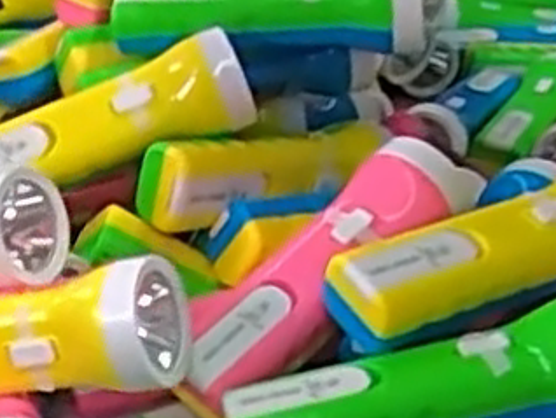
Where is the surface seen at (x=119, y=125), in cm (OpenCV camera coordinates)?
(-8.1, -4.3, 60.9)

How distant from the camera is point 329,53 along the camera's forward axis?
65.4cm

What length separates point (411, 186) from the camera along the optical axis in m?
0.56

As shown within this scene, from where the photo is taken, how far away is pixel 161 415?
53.9 centimetres

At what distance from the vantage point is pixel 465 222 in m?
0.54

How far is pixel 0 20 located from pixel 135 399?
1.082ft

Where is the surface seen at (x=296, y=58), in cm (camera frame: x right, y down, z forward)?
(1.0, -8.1, 64.8)

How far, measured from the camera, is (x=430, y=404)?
0.47m

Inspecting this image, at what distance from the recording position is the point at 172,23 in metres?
0.62

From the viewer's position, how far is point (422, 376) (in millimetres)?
483

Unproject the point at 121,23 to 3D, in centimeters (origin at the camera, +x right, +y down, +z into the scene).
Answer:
(-8.5, -10.1, 64.3)

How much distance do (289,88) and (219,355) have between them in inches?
8.25

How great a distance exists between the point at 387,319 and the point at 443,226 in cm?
5.7

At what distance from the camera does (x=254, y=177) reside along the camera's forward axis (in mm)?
583

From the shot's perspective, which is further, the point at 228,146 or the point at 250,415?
the point at 228,146

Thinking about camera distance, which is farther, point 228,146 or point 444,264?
point 228,146

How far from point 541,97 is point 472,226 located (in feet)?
1.45

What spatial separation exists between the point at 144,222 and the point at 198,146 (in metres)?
0.05

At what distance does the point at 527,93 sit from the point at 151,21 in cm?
41.2

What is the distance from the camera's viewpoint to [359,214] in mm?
559

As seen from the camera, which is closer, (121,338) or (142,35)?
(121,338)
